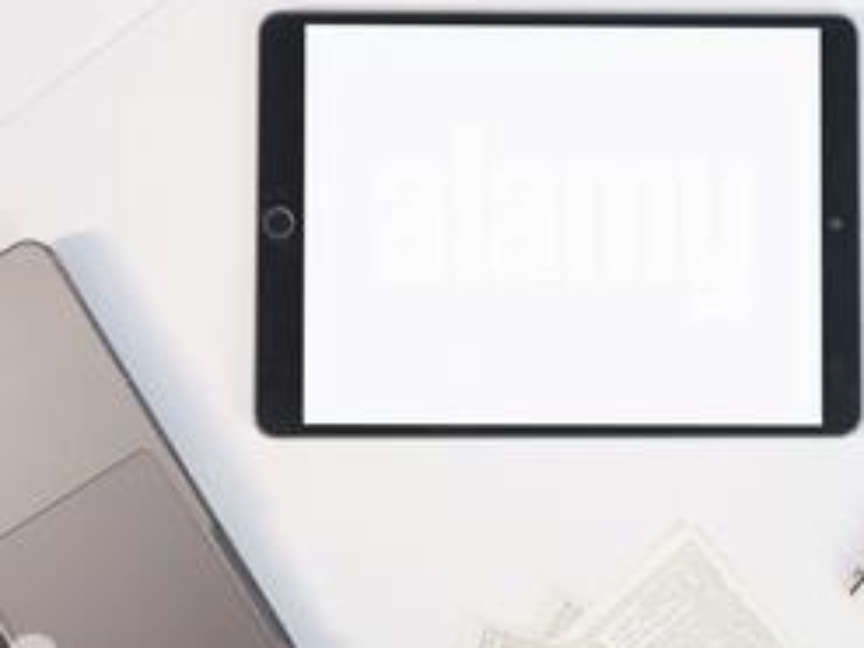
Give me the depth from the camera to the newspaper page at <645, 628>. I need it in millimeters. 991 mm.
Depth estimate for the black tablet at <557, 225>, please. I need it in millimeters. 988 mm.
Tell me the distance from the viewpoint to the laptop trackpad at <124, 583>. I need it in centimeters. 97.7 cm.
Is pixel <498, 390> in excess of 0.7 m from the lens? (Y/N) Y.
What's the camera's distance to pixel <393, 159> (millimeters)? 988 mm.
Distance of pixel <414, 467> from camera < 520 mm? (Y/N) N.
